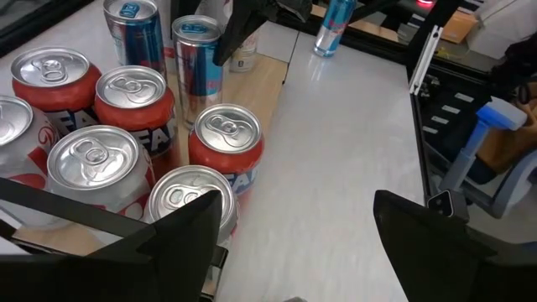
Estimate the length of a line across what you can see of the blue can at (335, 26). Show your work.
True span ≈ 4.6 cm
Edges: (323, 21), (343, 30)
Apparent span = √((343 − 323)² + (30 − 21)²) = 22 px
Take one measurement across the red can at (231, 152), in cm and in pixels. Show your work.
True span ≈ 6.1 cm
Edges: (188, 137), (258, 162)
Apparent span = √((258 − 188)² + (162 − 137)²) = 74 px
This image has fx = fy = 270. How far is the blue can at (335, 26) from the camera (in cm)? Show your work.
Depth = focal length × true span / apparent span = 270 × 4.6 / 22 = 56.5 cm
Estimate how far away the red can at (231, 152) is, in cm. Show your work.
Depth = focal length × true span / apparent span = 270 × 6.1 / 74 = 22.3 cm
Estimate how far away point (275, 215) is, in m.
0.382
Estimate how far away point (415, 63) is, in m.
0.662
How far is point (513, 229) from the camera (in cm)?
131.1
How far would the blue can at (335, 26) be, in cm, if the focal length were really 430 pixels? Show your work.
Depth = focal length × true span / apparent span = 430 × 4.6 / 22 = 89.9 cm
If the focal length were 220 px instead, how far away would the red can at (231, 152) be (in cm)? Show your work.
Depth = focal length × true span / apparent span = 220 × 6.1 / 74 = 18.1 cm
